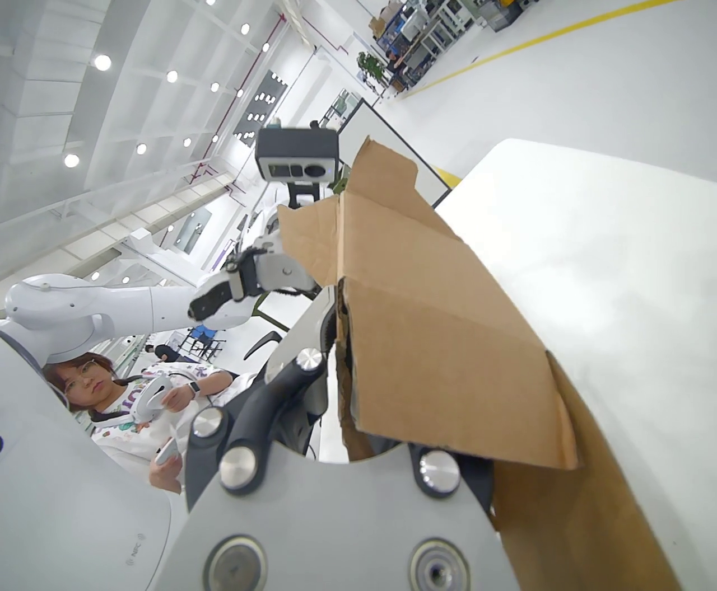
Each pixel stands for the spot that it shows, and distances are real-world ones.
Question: The spot at (92, 256) to the spot at (130, 149), how far? Roughly is fine. Don't use digits.
Answer: Six feet.

Question: What's the z-distance of the spot at (581, 124) from the camera? Roughly is fine. Don't use digits.
Answer: Three feet.

Question: Depth of the spot at (130, 149) from the viewer? Roughly is fine. Don't use digits.
Answer: Fourteen feet.

Question: depth from camera for the spot at (250, 189)
Roughly is fine. Don't use digits.
Answer: Nineteen feet.

